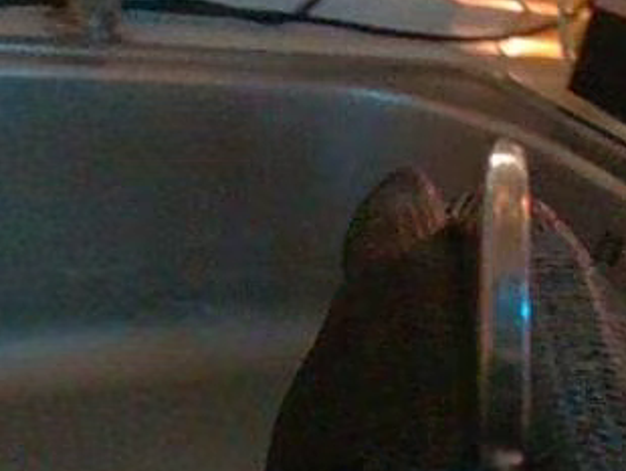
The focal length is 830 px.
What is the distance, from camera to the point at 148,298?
0.477 m

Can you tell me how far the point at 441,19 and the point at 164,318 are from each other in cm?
29.8

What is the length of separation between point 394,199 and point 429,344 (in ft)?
0.089

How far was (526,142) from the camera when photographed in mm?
464

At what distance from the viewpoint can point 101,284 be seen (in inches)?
18.16

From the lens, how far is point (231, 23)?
51.6 cm

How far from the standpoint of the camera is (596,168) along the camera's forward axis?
17.08 inches

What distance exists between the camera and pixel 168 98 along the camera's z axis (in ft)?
1.418

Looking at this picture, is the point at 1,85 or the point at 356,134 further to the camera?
the point at 356,134

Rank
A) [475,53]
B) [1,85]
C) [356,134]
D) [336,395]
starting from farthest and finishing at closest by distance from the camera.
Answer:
[475,53] → [356,134] → [1,85] → [336,395]

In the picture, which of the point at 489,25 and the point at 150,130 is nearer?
the point at 150,130

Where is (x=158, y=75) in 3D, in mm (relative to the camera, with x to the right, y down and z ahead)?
(-80, -83, 427)

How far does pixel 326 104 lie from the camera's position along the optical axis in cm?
47.1

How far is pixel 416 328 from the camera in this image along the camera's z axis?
0.066 m

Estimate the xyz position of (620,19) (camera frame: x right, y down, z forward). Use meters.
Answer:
(0.193, -0.135, 0.489)

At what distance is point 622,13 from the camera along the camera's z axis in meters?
0.487

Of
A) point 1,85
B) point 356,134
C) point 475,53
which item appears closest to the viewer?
point 1,85

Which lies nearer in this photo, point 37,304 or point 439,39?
point 37,304

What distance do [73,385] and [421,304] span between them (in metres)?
0.423

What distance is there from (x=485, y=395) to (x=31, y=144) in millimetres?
384

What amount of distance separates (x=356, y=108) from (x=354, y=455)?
0.428 meters

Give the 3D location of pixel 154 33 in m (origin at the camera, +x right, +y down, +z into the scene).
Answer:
(-0.091, -0.116, 0.470)

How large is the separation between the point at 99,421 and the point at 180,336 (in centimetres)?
6.7
